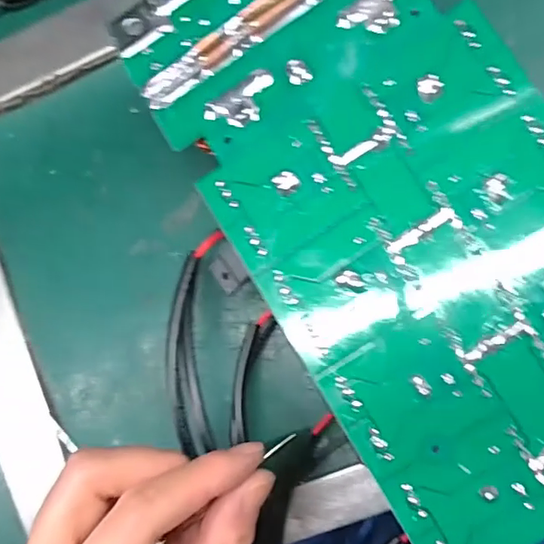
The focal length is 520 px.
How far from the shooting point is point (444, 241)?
193 millimetres

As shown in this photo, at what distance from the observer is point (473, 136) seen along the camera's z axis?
19.6 cm

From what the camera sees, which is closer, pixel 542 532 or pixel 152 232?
pixel 542 532

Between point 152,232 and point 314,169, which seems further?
point 152,232

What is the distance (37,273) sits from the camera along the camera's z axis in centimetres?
29.1

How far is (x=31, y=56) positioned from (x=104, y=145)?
58 mm

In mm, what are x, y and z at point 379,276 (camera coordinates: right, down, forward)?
(41, 2, 197)

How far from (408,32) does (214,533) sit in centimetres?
19.9

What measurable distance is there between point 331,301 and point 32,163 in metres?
0.196

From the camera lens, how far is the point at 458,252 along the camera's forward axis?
19.1 cm

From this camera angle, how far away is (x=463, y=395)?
0.183m

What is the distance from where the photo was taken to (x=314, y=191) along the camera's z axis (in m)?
0.208

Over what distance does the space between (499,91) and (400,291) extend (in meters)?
0.084

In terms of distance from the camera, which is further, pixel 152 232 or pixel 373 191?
pixel 152 232

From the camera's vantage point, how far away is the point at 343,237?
203mm

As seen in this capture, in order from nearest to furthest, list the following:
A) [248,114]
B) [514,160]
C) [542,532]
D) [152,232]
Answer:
[542,532] → [514,160] → [248,114] → [152,232]

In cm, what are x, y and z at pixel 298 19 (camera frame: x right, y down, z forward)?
(1.2, -10.1, 22.0)

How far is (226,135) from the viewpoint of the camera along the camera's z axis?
22.0 cm

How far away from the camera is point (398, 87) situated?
8.10 inches

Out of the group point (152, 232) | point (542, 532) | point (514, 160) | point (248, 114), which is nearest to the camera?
point (542, 532)

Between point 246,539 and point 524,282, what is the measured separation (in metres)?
0.134

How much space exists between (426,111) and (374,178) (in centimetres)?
3.2

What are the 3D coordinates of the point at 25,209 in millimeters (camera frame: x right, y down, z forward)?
(-130, -32, 297)
